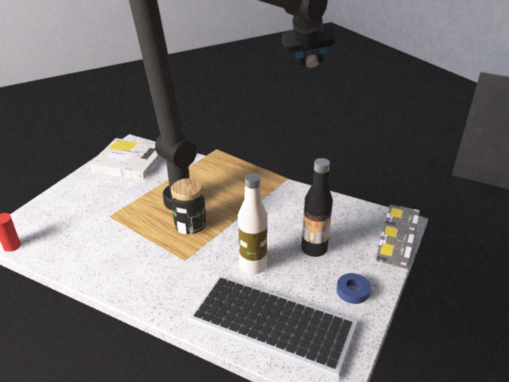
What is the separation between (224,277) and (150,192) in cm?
38.4

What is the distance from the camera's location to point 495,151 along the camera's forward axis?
2349 millimetres

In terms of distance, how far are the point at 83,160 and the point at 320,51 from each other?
172.8 cm

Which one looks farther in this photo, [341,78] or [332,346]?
[341,78]

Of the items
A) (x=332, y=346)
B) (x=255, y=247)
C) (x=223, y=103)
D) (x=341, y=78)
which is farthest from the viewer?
(x=341, y=78)

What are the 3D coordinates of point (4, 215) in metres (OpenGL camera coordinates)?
(-0.555, -0.054, -1.095)

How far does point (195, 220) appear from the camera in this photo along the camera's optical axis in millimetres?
1136

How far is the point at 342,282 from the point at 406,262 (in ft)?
0.51

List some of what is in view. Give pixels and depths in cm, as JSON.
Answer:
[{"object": "keyboard", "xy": [276, 325], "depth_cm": 92.7}]

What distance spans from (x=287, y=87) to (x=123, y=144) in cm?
212.3

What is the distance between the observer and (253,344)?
0.90 meters

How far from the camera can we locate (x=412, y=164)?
2.61 m

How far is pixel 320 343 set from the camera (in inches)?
35.16

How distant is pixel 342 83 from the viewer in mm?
3466

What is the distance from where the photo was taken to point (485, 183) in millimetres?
2454

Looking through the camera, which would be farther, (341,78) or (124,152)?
(341,78)

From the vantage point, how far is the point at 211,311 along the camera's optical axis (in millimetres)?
954

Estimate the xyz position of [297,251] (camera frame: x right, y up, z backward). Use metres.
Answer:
(0.098, -0.136, -1.118)
